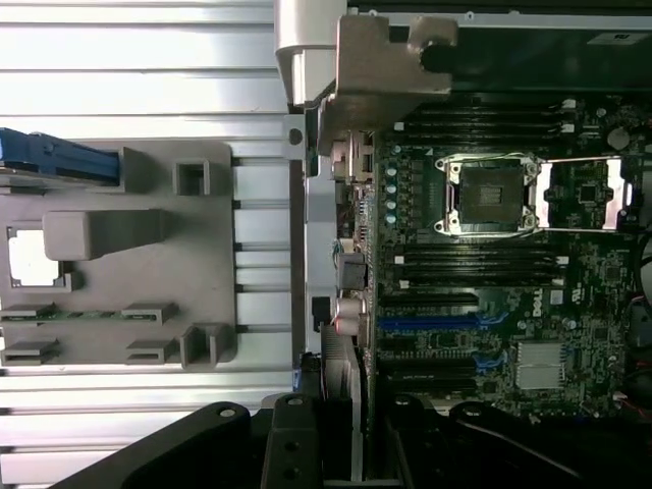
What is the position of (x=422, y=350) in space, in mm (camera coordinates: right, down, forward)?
(91, 95, 375)

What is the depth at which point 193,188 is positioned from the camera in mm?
345

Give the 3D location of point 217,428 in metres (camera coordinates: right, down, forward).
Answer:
(-0.025, 0.042, 0.093)

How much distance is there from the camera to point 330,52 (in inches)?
8.02

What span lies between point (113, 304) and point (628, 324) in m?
0.49

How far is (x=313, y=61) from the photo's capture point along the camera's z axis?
0.20m

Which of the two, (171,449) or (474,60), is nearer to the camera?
(171,449)

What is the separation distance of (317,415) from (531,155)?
333 millimetres

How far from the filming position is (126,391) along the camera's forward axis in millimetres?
391

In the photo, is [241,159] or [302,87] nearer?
[302,87]

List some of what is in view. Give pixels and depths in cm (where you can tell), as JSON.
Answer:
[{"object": "motherboard", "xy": [489, 255], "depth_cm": 36.5}, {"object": "holder", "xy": [122, 255]}, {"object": "gpu", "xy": [351, 408], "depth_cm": 11.5}]

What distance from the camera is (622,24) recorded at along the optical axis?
20.7 cm

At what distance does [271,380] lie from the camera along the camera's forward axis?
39.4cm

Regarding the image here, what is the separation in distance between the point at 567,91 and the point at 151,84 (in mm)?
371

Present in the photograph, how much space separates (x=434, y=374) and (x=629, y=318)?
194 mm

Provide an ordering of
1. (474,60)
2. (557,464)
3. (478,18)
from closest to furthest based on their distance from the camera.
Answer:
(557,464) → (478,18) → (474,60)

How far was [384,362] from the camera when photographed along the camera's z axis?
1.232 ft

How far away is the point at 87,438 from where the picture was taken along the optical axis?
0.40m
